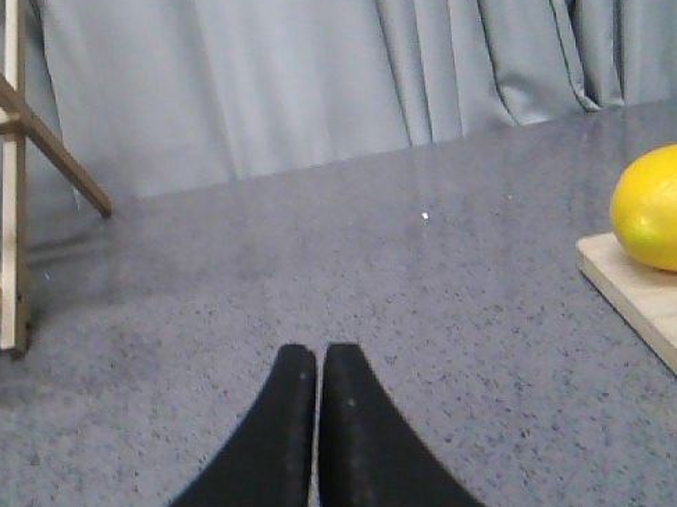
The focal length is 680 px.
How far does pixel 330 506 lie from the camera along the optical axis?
9.0 cm

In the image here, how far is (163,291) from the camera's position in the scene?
521 millimetres

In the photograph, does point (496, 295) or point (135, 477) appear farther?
point (496, 295)

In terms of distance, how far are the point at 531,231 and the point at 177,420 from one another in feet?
0.93

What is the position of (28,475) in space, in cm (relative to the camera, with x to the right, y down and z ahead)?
(-15.5, 11.0, 35.1)

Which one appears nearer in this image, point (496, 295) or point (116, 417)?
point (116, 417)

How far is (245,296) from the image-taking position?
487 millimetres

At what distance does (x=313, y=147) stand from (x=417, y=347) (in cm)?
39.5

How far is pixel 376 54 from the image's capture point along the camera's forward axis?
0.70m

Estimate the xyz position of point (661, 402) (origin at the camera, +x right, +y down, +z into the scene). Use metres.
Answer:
(0.143, 0.065, 0.317)

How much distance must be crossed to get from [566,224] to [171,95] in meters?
0.42

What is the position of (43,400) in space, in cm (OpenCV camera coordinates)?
(-17.4, 8.7, 41.2)

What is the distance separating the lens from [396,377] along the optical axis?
0.37m

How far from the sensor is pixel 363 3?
0.68 meters

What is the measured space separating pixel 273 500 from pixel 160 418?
1.054 ft

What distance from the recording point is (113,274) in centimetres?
57.1

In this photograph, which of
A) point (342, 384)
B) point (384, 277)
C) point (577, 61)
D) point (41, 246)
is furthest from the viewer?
point (577, 61)

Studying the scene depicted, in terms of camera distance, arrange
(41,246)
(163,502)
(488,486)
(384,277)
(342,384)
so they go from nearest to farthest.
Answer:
(342,384)
(488,486)
(163,502)
(384,277)
(41,246)

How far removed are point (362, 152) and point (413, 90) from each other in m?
0.09

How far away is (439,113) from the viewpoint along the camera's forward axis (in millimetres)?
730

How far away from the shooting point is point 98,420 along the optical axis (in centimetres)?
38.4

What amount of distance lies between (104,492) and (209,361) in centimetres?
10.4

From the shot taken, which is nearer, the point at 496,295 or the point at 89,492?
the point at 89,492
